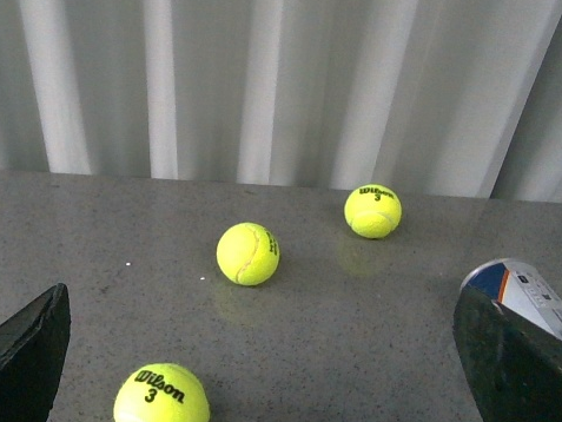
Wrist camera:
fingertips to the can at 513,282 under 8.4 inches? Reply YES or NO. NO.
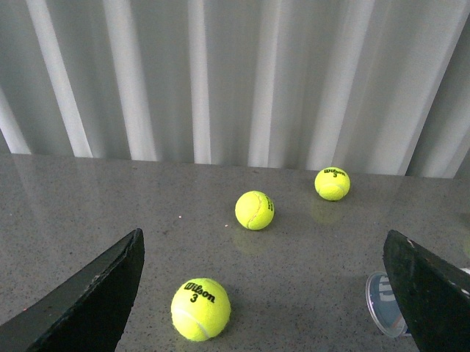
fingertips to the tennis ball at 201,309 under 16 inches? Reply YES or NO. YES.
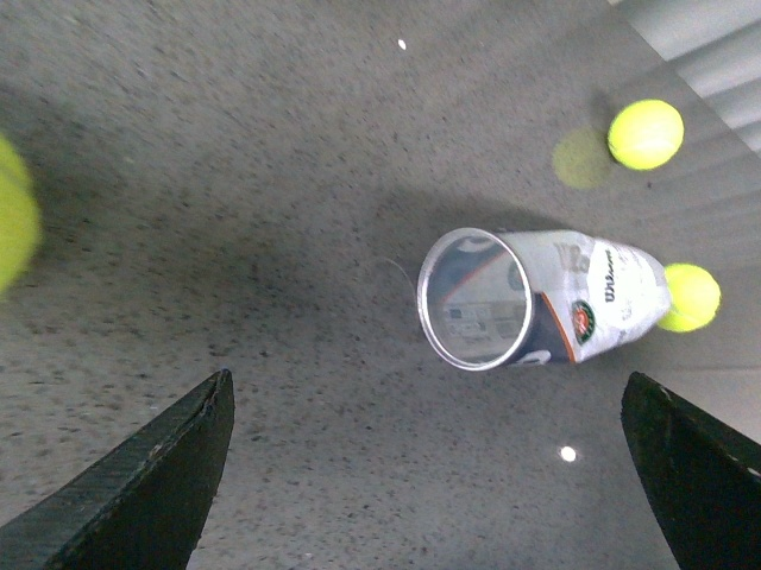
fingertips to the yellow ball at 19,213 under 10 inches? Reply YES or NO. YES.
